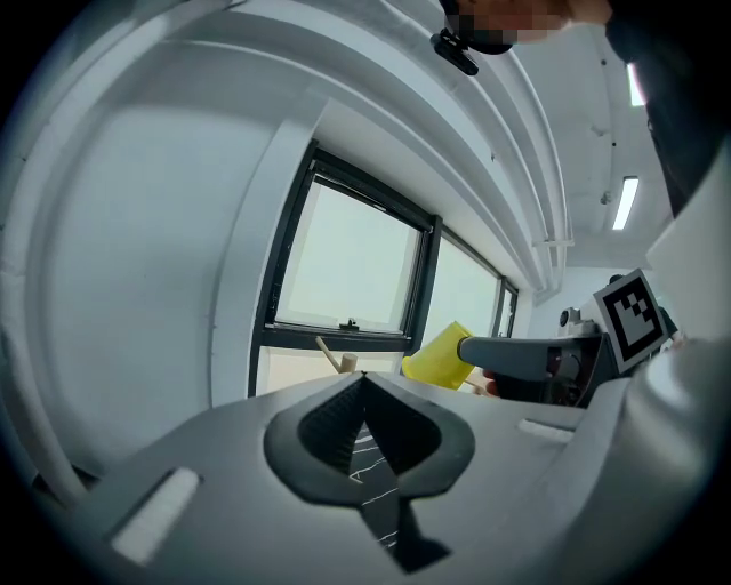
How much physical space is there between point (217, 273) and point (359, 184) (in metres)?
0.77

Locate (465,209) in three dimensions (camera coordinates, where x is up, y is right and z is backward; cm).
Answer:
(49.6, 62.9, -94.0)

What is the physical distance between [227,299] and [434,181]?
1004 millimetres

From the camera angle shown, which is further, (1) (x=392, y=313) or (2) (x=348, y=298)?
(1) (x=392, y=313)

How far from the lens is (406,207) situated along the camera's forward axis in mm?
999

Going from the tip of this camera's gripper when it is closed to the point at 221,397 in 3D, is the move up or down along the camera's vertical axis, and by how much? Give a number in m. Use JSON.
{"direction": "down", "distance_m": 0.235}

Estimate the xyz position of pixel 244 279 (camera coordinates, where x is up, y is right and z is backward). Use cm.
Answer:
(2.2, -28.7, -36.3)

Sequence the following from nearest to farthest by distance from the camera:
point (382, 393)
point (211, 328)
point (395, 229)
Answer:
point (382, 393) < point (211, 328) < point (395, 229)

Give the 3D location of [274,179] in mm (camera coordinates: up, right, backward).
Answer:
(283, -235, -375)

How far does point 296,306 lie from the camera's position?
794 millimetres

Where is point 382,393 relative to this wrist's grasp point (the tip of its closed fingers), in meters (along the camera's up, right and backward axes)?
(-0.005, 0.001, 0.024)

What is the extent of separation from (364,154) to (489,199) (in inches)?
39.64

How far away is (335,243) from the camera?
86.5 cm

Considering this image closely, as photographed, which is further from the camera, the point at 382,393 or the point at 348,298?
the point at 348,298

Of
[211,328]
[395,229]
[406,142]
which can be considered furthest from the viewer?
[395,229]

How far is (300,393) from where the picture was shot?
77mm

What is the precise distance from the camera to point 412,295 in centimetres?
110.4

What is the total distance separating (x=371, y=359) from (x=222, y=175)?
1.08 metres

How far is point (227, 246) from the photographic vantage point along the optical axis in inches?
13.39

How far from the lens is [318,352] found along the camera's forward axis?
2.737 ft

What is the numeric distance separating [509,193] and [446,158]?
0.56m

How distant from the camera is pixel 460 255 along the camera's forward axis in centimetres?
146.0

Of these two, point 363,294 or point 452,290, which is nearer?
point 363,294

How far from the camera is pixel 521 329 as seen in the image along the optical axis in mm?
2348

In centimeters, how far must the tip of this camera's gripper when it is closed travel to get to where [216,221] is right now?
47.8

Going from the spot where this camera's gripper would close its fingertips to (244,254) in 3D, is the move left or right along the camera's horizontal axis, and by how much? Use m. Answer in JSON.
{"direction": "left", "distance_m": 0.294}

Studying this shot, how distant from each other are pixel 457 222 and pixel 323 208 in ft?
3.08
